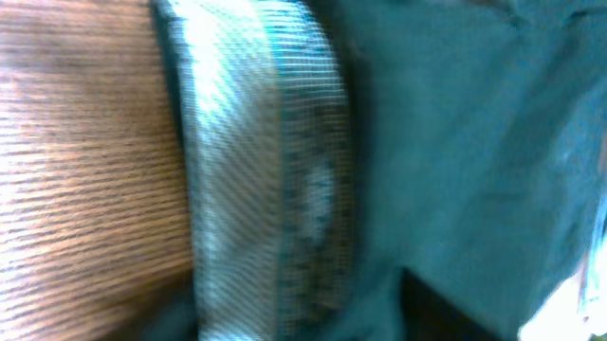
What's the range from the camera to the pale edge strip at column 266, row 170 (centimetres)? 9.4
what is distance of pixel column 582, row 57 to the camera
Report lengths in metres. 0.272
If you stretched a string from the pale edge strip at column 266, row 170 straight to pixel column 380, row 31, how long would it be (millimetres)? 74
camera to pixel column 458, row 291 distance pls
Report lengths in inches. 7.8
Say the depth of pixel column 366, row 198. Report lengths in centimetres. 12.6
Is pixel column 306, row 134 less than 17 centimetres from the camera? yes
